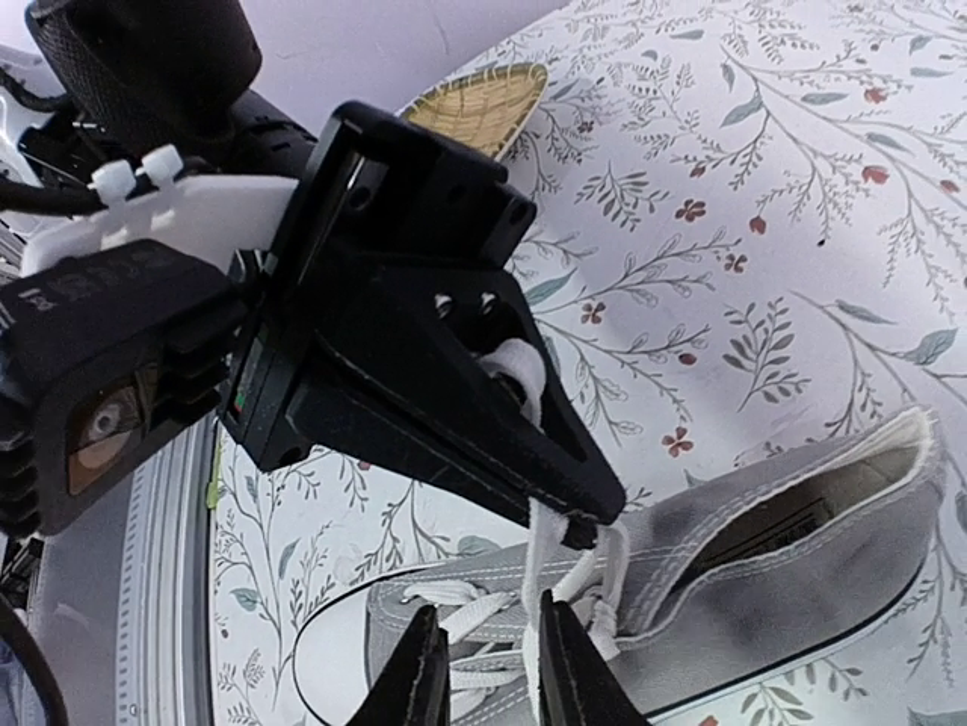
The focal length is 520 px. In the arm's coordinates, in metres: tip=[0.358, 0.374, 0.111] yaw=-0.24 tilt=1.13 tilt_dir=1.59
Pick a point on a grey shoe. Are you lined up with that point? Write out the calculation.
Grey shoe: at (777, 560)
Where the gripper would land, going straight down: (629, 641)
Error right in the picture ≈ 0.057 m
Error up in the picture ≈ 0.011 m
Picture right, in the arm's axes = (cos(yaw), sin(yaw)) = (cos(-0.24), sin(-0.24)) = (0.971, -0.238)
Picture up, in the arm's axes = (-sin(yaw), cos(yaw)) = (0.238, 0.971)
Move = error right × picture right + error up × picture up = 0.057 × (0.971, -0.238) + 0.011 × (0.238, 0.971) = (0.058, -0.003) m
Goal = tip + move = (0.358, 0.374) + (0.058, -0.003) = (0.416, 0.371) m
Distance to move = √(0.058² + (-0.003)²) = 0.058 m
Lined up (within 0.02 m)? 0.058 ≥ 0.02, so no
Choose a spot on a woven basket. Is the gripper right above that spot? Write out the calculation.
Woven basket: at (481, 109)
Where the gripper would land, going straight down: (629, 641)
Error right in the picture ≈ -0.046 m
Error up in the picture ≈ 0.398 m
Picture right, in the arm's axes = (cos(yaw), sin(yaw)) = (cos(-0.24), sin(-0.24)) = (0.971, -0.238)
Picture up, in the arm's axes = (-sin(yaw), cos(yaw)) = (0.238, 0.971)
Move = error right × picture right + error up × picture up = -0.046 × (0.971, -0.238) + 0.398 × (0.238, 0.971) = (0.050, 0.397) m
Goal = tip + move = (0.358, 0.374) + (0.050, 0.397) = (0.408, 0.771) m
Distance to move = √(0.050² + 0.397²) = 0.400 m
Lined up (within 0.02 m)? 0.400 ≥ 0.02, so no
